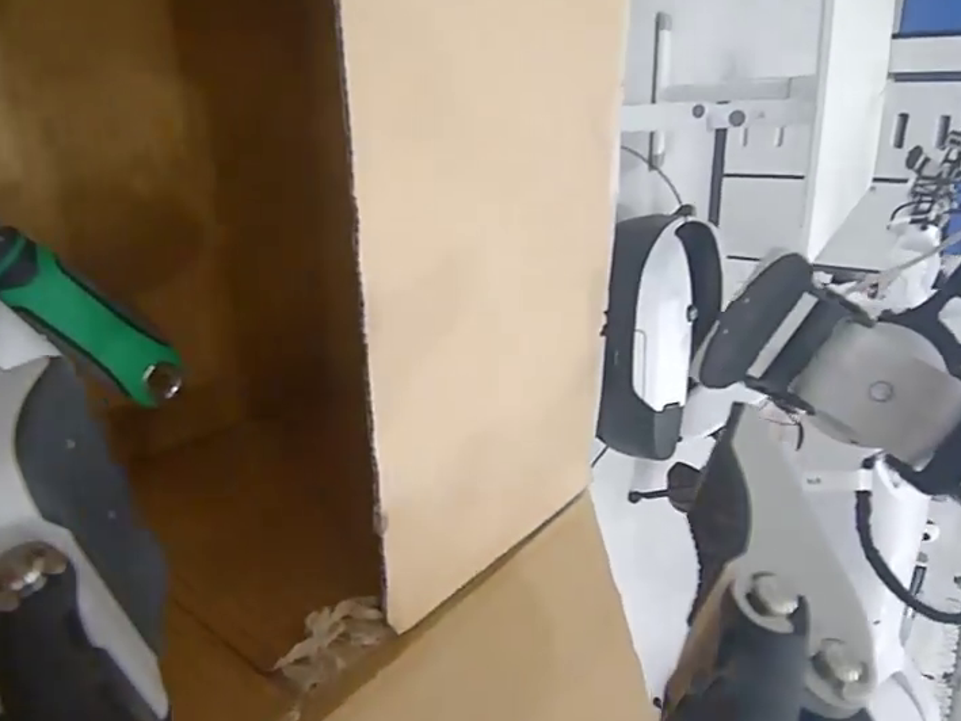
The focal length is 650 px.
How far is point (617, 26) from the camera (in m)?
0.196
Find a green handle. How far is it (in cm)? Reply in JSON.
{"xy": [26, 274], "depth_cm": 20.9}
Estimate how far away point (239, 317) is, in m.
0.300
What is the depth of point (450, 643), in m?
0.184
